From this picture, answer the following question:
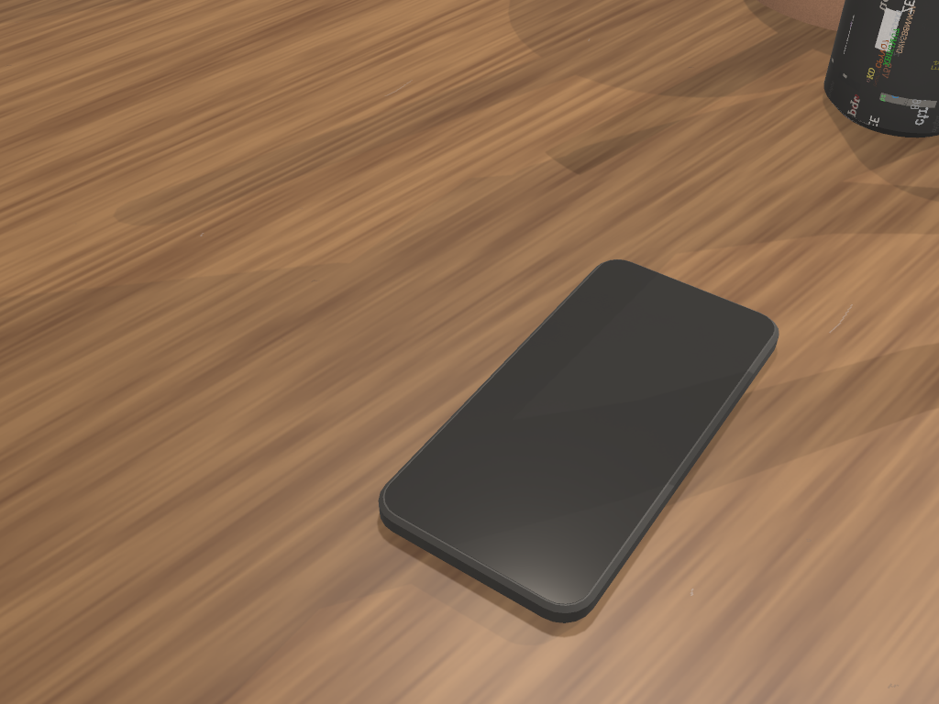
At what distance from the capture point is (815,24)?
1.933 feet

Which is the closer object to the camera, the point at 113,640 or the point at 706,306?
the point at 113,640

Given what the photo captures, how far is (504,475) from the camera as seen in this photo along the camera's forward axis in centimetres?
33.7

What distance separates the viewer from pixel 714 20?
59.4cm

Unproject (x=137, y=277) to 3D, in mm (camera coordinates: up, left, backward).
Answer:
(30, 133, -423)

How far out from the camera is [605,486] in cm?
33.4

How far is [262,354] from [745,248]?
7.92 inches

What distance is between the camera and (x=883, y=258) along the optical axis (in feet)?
1.43

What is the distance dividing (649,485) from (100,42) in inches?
15.97

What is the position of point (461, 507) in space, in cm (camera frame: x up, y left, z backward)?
(-4.8, 0.2, -32.8)

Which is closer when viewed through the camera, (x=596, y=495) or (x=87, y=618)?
(x=87, y=618)

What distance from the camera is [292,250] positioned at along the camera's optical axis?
43.6 centimetres

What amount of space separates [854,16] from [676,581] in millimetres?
301

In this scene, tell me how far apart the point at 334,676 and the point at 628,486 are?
0.11 metres

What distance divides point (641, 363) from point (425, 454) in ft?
0.28

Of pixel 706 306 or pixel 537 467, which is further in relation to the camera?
pixel 706 306

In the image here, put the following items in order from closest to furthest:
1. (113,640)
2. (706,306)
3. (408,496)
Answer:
(113,640) < (408,496) < (706,306)

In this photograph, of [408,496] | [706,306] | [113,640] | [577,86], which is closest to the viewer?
[113,640]

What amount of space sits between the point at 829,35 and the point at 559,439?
351 millimetres

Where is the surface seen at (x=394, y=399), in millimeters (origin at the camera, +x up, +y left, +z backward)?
(-17, 26, -374)

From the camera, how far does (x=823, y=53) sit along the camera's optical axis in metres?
0.56

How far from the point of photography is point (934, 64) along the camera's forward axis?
0.47 meters

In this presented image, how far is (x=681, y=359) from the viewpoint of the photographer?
1.237 ft
